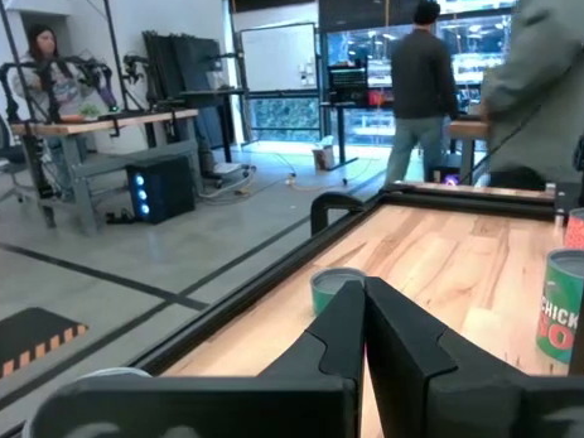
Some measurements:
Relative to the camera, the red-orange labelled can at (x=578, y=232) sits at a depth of fifty-one centimetres.
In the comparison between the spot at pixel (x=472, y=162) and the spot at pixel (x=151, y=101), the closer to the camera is the spot at pixel (x=472, y=162).
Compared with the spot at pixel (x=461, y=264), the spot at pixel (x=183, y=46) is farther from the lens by three hundred eighty-seven centimetres.
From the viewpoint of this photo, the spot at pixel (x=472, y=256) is fifty-six centimetres away.
